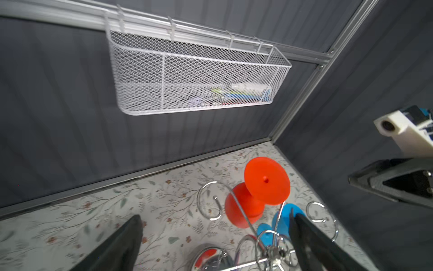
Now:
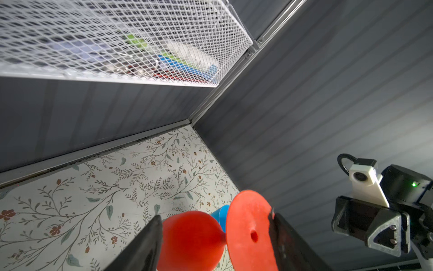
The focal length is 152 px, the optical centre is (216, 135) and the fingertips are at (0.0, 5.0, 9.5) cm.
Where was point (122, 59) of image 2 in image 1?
[207, 100]
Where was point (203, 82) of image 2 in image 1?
[255, 102]
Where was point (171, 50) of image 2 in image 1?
[234, 89]
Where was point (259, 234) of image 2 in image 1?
[269, 182]
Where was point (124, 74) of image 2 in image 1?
[207, 106]
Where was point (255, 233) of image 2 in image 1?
[267, 180]
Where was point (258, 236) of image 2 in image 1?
[269, 181]
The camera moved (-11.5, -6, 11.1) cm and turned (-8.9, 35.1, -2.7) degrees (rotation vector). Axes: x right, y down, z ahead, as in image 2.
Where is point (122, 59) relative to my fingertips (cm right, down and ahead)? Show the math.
Same point in image 1: (207, 100)
Lens distortion: small
With the camera's turn undone = (207, 100) rotated by (8.9, -35.1, 2.7) degrees = (94, 56)
Disparity in x = 94 - 122 = -28 px
Pixels from centre = 94 - 216 = -122 px
Depth = (focal length * move right - pixels from centre * move ahead) / disparity = (152 * (-11.5) - (-122) * 11.1) / (-28) = (-1748 - (-1354.2)) / (-28) = -393.8 / (-28) = 14.1 cm
Right of the camera ≈ -8.8 cm
Down from the camera ≈ -6.6 cm
From the fingertips = (right, down, depth) - fingertips = (-8.8, -6.6, 14.1) - (0.0, 5.0, 9.5) = (-8.8, -11.6, 4.6) cm
Would closing now pinch that exact spot? no
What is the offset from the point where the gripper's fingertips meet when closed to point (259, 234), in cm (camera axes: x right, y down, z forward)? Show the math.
Same point in image 1: (269, 182)
Lens distortion: small
With the camera's turn undone = (269, 182) rotated by (8.9, -35.1, 2.7) degrees = (171, 156)
Disparity in x = 171 - 259 = -88 px
Pixels from centre = 171 - 216 = -45 px
Depth = (focal length * move right - pixels from centre * move ahead) / disparity = (152 * (-11.5) - (-45) * 11.1) / (-88) = (-1748 - (-499.5)) / (-88) = -1248.5 / (-88) = 14.2 cm
Right of the camera ≈ 4.0 cm
Down from the camera ≈ 8.7 cm
From the fingertips = (right, down, depth) - fingertips = (4.0, 8.7, 14.2) - (0.0, 5.0, 9.5) = (4.0, 3.7, 4.7) cm
Would closing now pinch that exact spot? no
